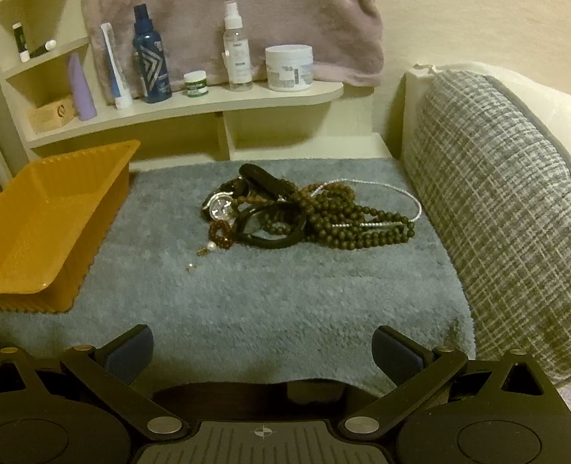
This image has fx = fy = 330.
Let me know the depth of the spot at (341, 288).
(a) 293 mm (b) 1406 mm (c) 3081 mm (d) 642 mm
a
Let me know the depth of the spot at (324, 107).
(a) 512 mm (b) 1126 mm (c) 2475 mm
a
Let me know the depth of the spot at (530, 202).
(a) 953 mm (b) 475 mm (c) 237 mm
c
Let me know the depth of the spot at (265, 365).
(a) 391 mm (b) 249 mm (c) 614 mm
b
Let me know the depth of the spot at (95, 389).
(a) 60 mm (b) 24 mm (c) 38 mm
a
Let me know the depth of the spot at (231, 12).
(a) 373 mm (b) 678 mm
a
